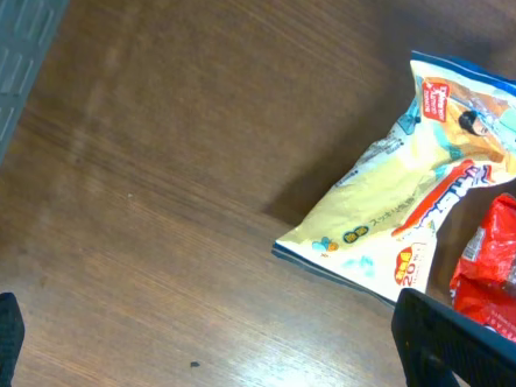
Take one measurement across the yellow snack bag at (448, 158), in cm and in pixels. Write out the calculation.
True span ≈ 17.7 cm
Edges: (356, 286), (506, 80)
Apparent span = √((506 − 356)² + (286 − 80)²) = 255 px
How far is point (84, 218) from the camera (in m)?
0.319
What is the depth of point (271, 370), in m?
0.339
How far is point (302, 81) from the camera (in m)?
0.311
